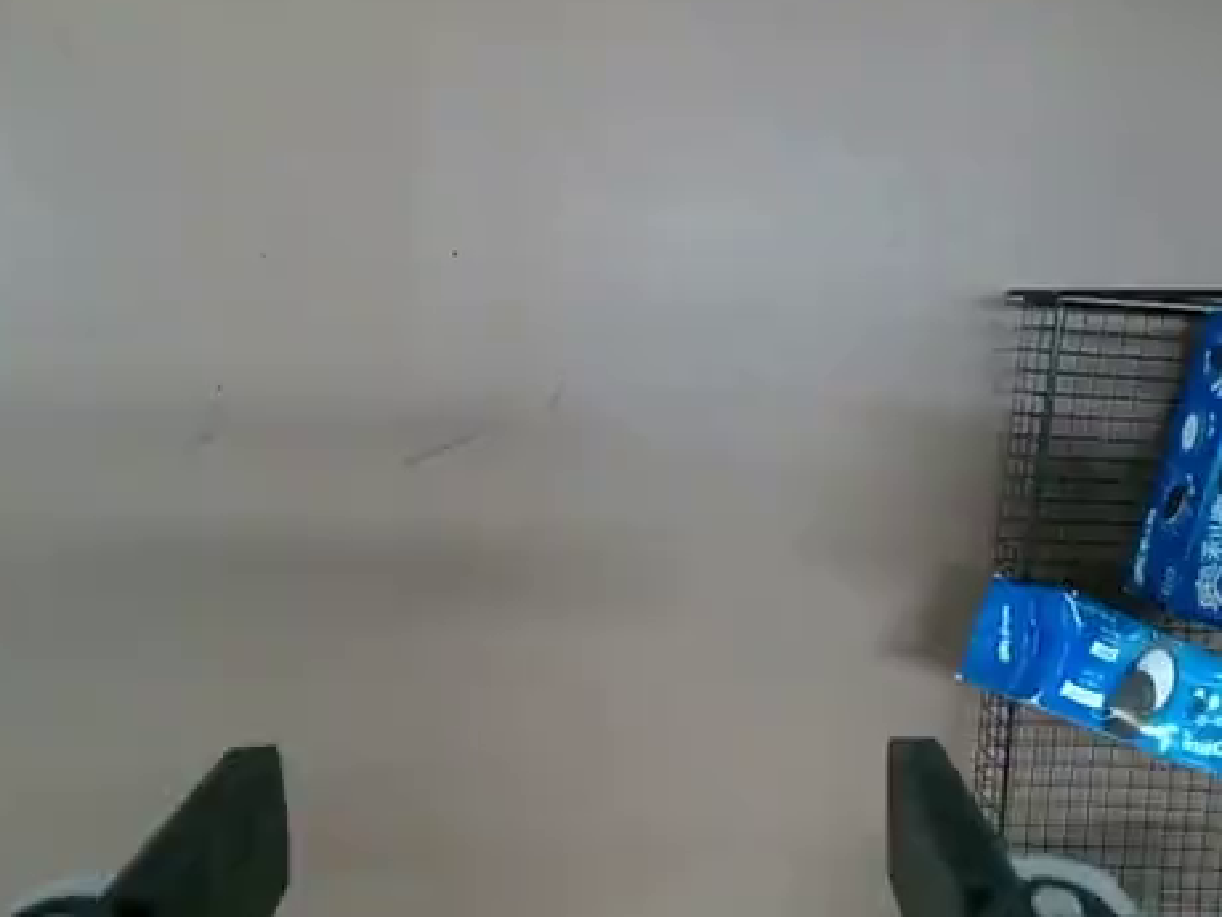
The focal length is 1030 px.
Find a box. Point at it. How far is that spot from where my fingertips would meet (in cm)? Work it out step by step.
Where the fingertips would meet: at (595, 750), depth ≈ 15.6 cm
Box: at (1053, 649), depth ≈ 50.0 cm
Forward = object depth − fingertip depth = 50.0 − 15.6 = 34.4 cm
Right of the fingertips ≈ 20.4 cm
Down from the fingertips ≈ 7.2 cm
Distance = √(forward² + right² + down²) = √(34.4² + 20.4² + 7.2²) = 40.6 cm
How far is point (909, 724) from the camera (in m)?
0.625
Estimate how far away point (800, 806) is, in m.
0.625
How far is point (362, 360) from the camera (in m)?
0.587
